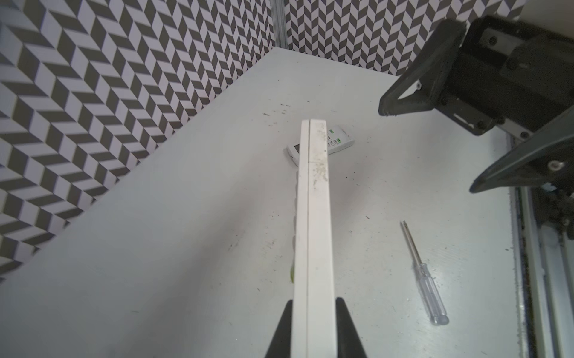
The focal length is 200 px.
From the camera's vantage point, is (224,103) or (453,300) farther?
(224,103)

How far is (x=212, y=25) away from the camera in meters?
0.498

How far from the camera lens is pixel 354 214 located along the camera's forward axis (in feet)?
1.152

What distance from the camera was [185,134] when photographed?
480 millimetres

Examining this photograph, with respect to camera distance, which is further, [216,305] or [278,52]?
[278,52]

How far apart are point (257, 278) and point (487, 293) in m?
0.329

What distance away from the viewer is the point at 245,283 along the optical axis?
298 mm

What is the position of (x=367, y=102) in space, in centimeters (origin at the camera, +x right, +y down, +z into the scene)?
(16.3, -21.8, 52.0)

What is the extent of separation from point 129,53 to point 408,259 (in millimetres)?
594

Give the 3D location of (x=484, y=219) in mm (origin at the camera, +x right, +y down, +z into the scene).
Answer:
(305, 41, 342)

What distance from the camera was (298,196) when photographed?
0.090 metres

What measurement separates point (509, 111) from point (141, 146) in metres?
0.582

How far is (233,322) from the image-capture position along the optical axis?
274 millimetres

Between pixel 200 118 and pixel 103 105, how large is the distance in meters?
0.178

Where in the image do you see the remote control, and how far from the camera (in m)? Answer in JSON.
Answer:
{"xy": [337, 141], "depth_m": 0.419}

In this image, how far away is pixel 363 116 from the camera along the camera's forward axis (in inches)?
19.20

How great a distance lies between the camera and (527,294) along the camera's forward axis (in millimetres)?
283

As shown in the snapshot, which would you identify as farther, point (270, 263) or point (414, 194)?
point (414, 194)
